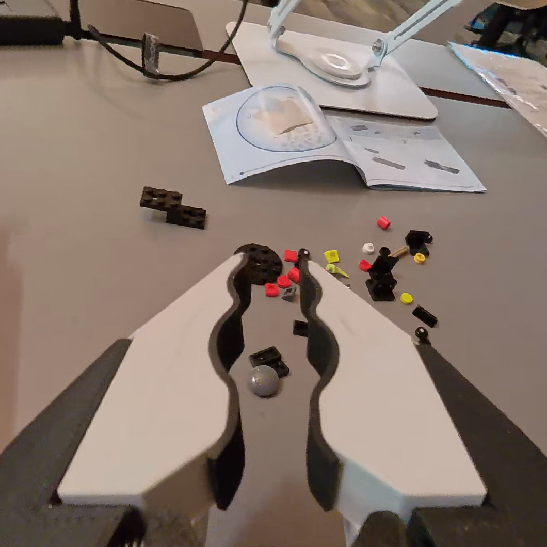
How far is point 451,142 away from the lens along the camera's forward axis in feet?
1.497

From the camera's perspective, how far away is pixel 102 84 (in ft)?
1.155

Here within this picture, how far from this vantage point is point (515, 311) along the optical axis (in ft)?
0.980

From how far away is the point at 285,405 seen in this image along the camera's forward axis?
205 mm

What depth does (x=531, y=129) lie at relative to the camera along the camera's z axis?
0.542 metres

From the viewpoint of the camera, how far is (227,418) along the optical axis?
0.075 metres

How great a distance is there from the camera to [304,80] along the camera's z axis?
44.9 centimetres

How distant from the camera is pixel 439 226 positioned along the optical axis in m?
0.345
